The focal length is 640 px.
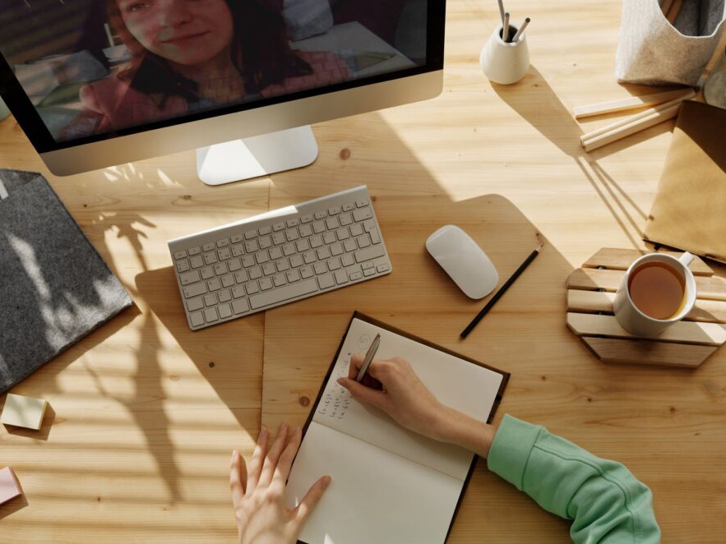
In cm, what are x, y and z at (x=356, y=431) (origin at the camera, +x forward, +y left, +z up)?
(81, 1, -20)

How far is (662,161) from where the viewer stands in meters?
0.93

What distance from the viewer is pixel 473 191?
0.93 meters

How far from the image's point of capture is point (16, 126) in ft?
3.25

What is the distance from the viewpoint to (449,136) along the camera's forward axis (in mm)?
967

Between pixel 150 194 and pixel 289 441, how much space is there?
1.39 feet

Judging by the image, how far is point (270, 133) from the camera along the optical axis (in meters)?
0.91

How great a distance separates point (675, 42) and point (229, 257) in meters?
0.68

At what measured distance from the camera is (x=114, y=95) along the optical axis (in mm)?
750

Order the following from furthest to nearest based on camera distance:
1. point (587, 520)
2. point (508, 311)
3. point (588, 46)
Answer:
1. point (588, 46)
2. point (508, 311)
3. point (587, 520)

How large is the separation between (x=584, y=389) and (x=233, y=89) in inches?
22.9

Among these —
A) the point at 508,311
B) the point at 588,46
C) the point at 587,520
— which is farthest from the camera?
the point at 588,46

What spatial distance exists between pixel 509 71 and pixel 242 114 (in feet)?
1.37

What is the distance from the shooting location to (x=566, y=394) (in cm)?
81

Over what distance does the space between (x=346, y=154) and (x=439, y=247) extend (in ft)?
0.70

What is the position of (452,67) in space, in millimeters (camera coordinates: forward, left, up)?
(1014, -144, 327)

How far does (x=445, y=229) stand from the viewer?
0.89m

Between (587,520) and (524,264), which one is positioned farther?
(524,264)

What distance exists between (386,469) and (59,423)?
1.41 feet

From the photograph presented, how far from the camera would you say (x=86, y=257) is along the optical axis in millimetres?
905

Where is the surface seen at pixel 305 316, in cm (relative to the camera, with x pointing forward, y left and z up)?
(87, 8, -6)

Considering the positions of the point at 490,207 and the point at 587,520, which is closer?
the point at 587,520
